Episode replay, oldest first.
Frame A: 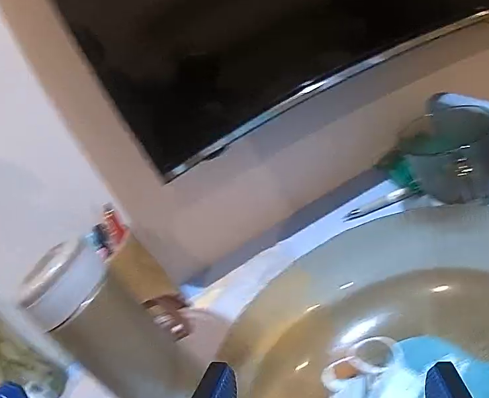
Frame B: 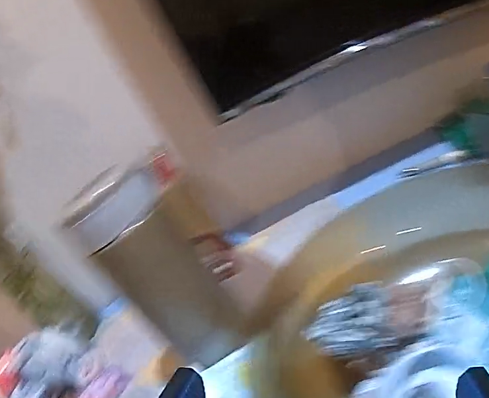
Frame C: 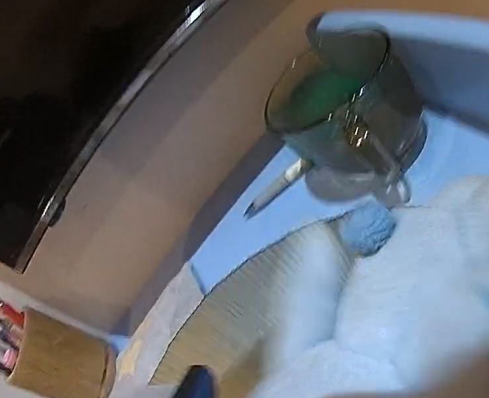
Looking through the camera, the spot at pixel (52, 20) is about 25.8 cm away.
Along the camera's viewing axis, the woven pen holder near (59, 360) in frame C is 38.8 cm out.
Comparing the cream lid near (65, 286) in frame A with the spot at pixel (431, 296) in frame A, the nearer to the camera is the cream lid near (65, 286) in frame A.
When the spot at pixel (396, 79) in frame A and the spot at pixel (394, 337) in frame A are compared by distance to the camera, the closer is the spot at pixel (394, 337) in frame A.
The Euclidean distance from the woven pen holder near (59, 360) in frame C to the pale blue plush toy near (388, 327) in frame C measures 38.3 cm.
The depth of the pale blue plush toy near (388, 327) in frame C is 13.2 cm.
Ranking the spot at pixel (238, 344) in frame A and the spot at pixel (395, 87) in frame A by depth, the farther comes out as the spot at pixel (395, 87) in frame A.
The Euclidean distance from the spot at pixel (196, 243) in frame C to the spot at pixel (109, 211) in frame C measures 10.5 cm.
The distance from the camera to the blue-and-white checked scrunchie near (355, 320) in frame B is 24.1 cm.
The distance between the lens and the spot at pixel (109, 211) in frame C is 43.5 cm.
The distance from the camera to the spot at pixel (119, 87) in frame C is 29.5 cm.
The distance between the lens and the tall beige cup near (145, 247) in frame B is 25.1 cm.
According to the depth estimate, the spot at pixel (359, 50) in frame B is 38.5 cm from the camera.
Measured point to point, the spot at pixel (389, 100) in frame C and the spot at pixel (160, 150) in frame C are 26.0 cm apart.
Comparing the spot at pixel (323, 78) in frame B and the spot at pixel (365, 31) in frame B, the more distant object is the spot at pixel (323, 78) in frame B.
